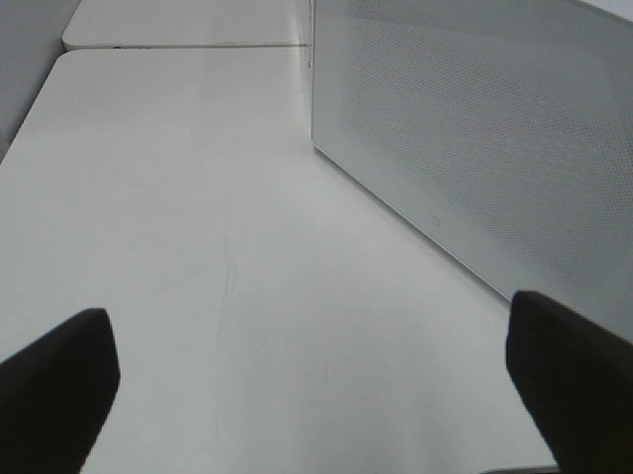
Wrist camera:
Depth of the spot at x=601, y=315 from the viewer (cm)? around 34.3 cm
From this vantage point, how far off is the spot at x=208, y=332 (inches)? around 15.9 in
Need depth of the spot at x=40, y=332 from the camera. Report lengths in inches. around 15.8 in
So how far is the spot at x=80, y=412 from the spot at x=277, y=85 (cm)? around 57.8 cm
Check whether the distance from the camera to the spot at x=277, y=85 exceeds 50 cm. yes
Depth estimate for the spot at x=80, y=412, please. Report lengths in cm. around 10.4 cm
